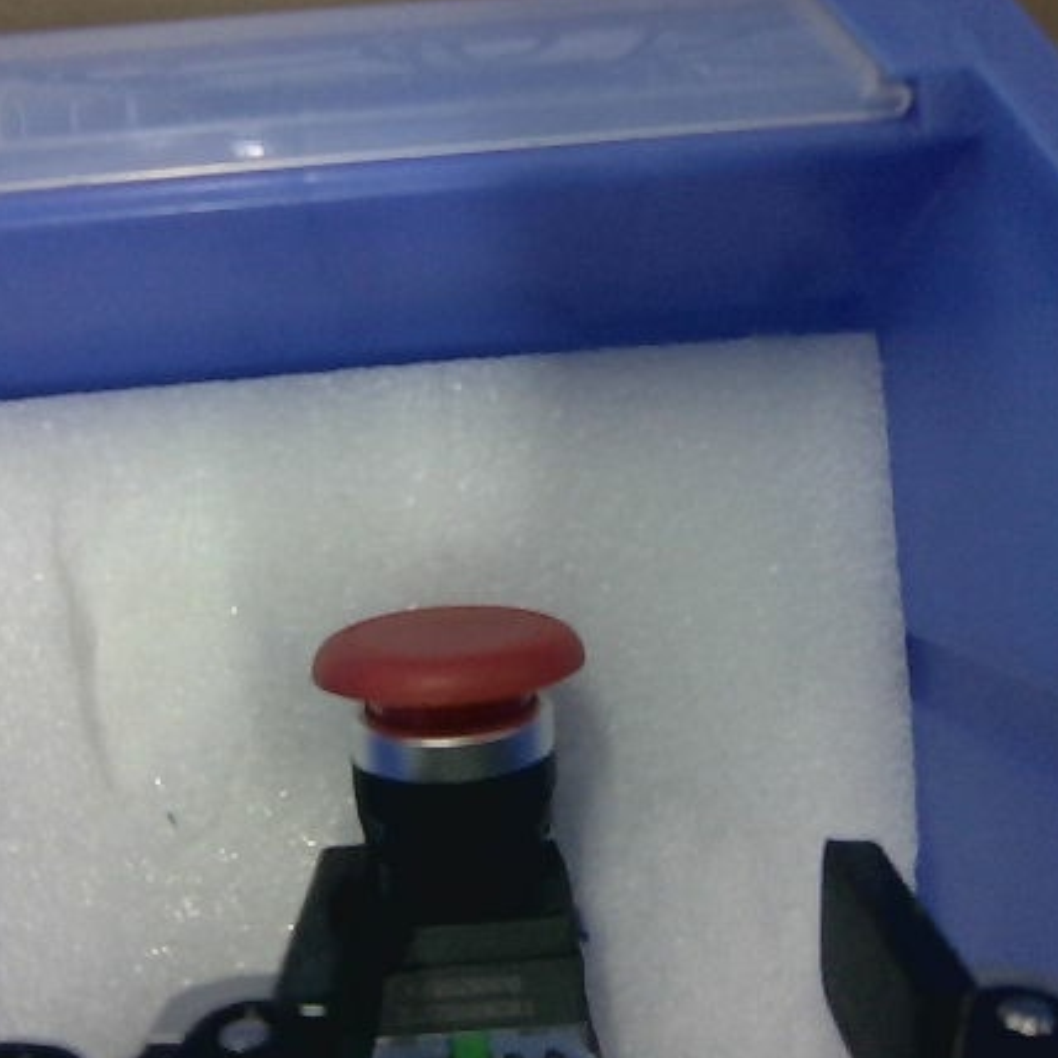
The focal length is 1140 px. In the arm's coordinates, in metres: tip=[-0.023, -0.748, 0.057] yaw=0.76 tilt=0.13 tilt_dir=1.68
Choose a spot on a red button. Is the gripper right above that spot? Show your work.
Red button: at (447, 659)
Where the gripper would land: (571, 841)
Gap right in the image ≈ -0.020 m
Gap up in the image ≈ 0.036 m
Image right, in the arm's axes = (cos(yaw), sin(yaw)) = (cos(0.76), sin(0.76)) = (0.725, 0.689)
Image up, in the arm's axes = (-sin(yaw), cos(yaw)) = (-0.689, 0.725)
Move = gap right × image right + gap up × image up = -0.020 × (0.725, 0.689) + 0.036 × (-0.689, 0.725) = (-0.039, 0.012) m
Goal = tip + move = (-0.023, -0.748) + (-0.039, 0.012) = (-0.062, -0.736) m
Length of the move = √((-0.039)² + 0.012²) = 0.041 m
Lined up (within 0.02 m)? 0.041 ≥ 0.02, so no
